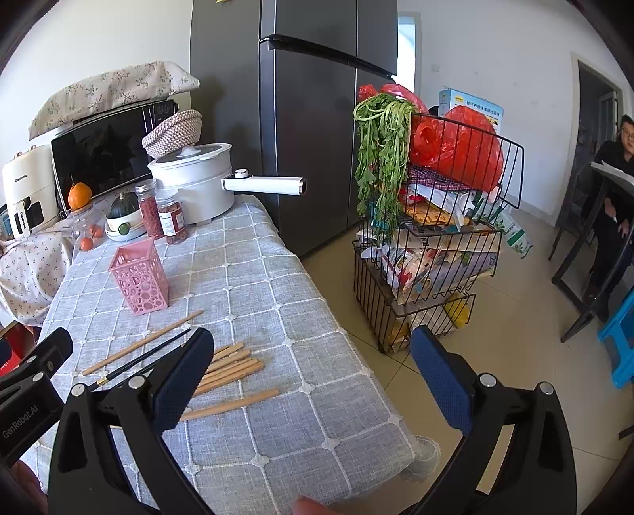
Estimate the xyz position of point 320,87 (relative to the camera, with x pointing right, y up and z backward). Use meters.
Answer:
(0.028, 0.574, -0.656)

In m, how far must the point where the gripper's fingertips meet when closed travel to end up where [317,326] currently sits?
0.206

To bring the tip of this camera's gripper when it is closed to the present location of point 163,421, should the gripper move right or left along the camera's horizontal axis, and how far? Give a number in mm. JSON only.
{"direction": "left", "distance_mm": 50}

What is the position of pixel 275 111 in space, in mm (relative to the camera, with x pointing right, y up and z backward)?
(-102, 420, -586)

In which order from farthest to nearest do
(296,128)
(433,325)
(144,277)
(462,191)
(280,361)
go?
(296,128)
(433,325)
(462,191)
(144,277)
(280,361)

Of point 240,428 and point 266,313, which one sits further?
point 266,313

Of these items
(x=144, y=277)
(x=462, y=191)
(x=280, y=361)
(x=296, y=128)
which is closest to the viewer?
(x=280, y=361)

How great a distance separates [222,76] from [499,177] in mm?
895

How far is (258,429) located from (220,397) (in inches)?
2.32

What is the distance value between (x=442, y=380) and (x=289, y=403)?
0.674 ft

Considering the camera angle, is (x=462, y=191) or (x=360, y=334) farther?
(x=360, y=334)

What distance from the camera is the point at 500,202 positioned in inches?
14.97

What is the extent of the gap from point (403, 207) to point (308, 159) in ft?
1.524

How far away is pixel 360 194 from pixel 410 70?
2.666 metres

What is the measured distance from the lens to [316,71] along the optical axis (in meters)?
0.610

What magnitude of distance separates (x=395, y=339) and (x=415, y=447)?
39.6cm

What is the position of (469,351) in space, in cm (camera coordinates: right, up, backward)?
(49.0, -28.0, -61.0)

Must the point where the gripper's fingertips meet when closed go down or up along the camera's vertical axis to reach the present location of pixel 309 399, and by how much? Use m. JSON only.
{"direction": "down", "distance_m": 0.113}

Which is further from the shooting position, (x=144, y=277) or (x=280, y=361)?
(x=144, y=277)

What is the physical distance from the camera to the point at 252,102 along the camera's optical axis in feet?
2.024

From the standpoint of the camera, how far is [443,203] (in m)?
0.392

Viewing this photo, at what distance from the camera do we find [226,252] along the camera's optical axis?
0.484 meters

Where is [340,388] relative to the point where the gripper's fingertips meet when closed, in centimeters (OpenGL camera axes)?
(3.1, -10.6, -11.9)

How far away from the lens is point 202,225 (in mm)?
579

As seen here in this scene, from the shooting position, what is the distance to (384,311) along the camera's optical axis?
54.7 cm

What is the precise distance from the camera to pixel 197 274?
425 millimetres

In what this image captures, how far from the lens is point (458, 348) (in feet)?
2.044
